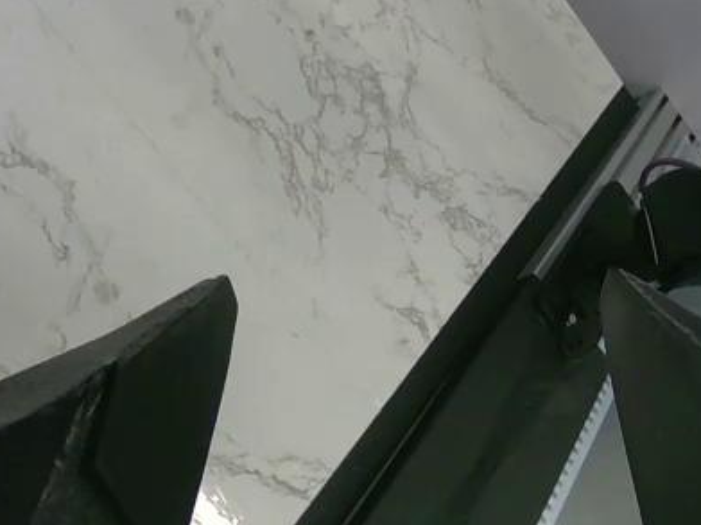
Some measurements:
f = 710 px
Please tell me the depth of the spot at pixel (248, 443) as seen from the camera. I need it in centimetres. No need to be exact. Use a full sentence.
Along the camera's viewing axis, the spot at pixel (248, 443) is 41 cm out.
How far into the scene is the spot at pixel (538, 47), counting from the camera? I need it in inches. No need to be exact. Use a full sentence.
The distance between the lens and the spot at pixel (538, 47) is 27 in.
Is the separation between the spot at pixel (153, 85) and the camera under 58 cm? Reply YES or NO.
YES
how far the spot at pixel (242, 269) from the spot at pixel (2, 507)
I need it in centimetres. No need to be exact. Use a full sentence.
The real-world distance between the spot at pixel (242, 269) and the spot at pixel (2, 507) is approximately 37 cm.
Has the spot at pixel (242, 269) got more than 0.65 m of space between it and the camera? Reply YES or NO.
NO
